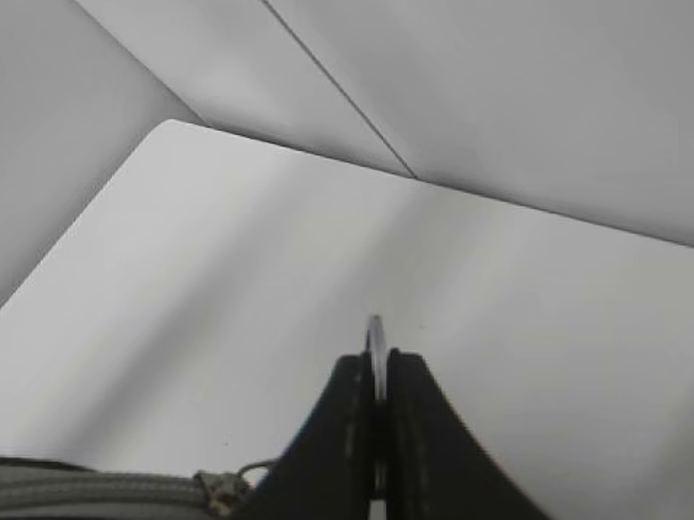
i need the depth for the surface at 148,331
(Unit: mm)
approx. 440 millimetres

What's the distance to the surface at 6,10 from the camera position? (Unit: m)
approx. 0.639 metres

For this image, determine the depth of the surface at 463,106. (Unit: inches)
approx. 10.3 inches

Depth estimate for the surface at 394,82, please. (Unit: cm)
approx. 28.3 centimetres

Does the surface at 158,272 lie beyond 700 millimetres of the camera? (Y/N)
N

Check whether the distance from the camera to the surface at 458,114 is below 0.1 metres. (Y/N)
N

